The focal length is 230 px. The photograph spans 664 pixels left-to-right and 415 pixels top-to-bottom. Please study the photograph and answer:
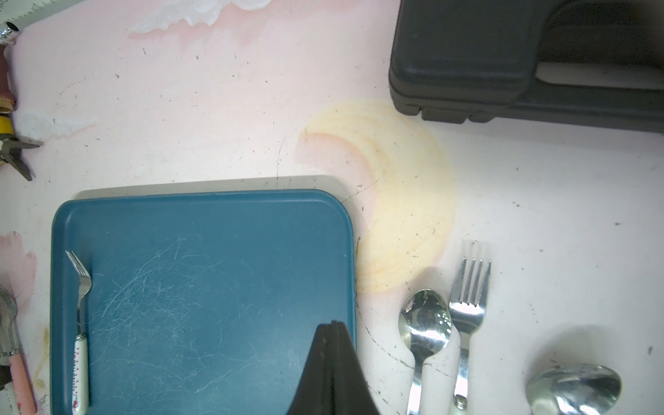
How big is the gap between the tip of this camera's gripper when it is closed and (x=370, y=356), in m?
0.12

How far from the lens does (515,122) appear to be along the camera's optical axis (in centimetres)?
16.5

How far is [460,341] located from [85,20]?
1.753ft

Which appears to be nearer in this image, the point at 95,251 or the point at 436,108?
the point at 436,108

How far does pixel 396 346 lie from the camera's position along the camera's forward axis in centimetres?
18.4

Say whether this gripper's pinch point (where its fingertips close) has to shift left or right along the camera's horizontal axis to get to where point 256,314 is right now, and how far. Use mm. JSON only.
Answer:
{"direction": "left", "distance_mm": 68}

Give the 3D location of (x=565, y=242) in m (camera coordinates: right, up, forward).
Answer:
(0.159, -0.024, 0.155)

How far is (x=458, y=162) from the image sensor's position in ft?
0.57

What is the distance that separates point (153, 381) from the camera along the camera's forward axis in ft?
0.81

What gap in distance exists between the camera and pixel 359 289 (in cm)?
19.3

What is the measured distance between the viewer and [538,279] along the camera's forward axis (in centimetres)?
15.9

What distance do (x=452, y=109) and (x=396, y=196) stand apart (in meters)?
0.07

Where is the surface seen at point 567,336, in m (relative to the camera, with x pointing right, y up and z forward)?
(0.158, -0.082, 0.154)

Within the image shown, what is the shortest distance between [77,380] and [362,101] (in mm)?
426

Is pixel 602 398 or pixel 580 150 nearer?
pixel 602 398

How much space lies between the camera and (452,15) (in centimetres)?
12.0

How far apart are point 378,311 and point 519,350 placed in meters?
0.10

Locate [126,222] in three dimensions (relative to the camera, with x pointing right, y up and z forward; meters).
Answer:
(-0.231, -0.020, 0.265)

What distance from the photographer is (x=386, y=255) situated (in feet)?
0.62

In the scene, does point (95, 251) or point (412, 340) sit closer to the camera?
point (412, 340)

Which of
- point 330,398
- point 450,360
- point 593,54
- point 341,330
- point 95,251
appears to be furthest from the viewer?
point 95,251

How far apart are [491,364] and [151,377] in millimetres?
324

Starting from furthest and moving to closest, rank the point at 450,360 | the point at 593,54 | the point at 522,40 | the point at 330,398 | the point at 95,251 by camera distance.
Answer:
the point at 95,251 → the point at 450,360 → the point at 593,54 → the point at 522,40 → the point at 330,398

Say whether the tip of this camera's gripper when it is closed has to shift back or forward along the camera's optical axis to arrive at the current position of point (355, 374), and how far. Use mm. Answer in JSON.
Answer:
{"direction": "back", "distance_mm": 28}

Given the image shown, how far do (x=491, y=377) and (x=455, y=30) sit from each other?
0.21 m

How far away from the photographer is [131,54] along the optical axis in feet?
0.90

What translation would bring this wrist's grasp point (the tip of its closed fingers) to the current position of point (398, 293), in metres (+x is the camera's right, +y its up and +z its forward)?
(0.055, -0.016, 0.089)
